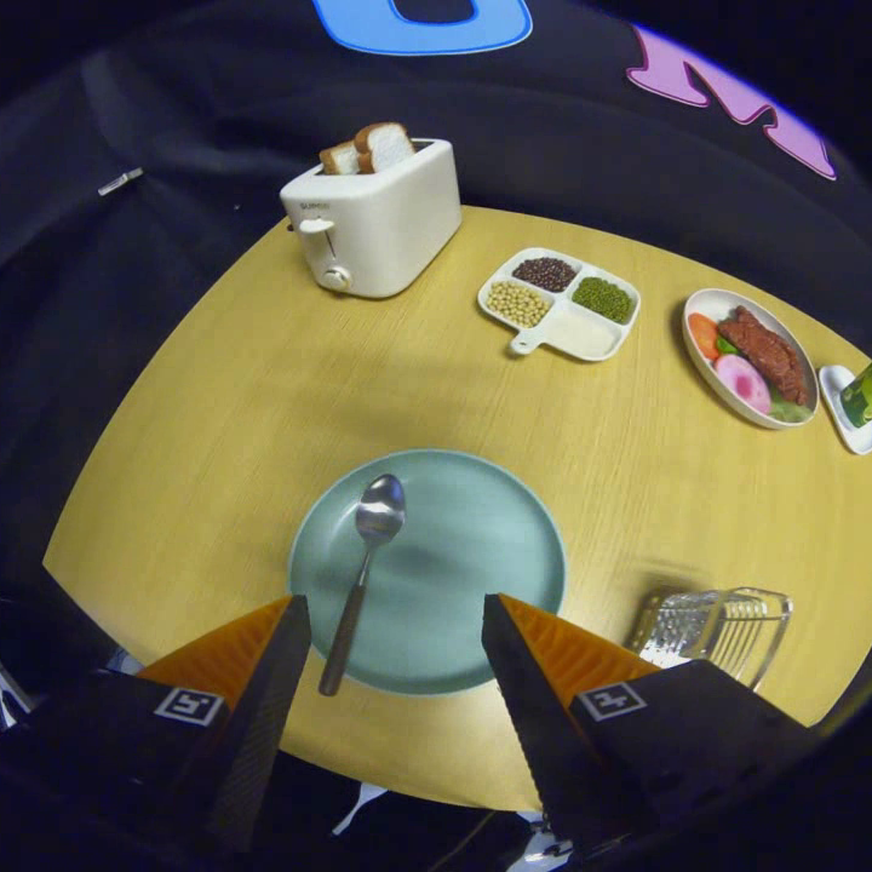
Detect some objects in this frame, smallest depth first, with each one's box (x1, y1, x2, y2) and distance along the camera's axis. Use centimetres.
teal plate: [288, 449, 566, 695], 29.0 cm
bread slice: [320, 140, 360, 174], 30.0 cm
metal spoon: [319, 475, 406, 695], 30.5 cm
white toaster: [280, 139, 461, 298], 32.5 cm
white oval bowl: [681, 288, 820, 429], 33.8 cm
white divided tray: [477, 247, 641, 361], 35.9 cm

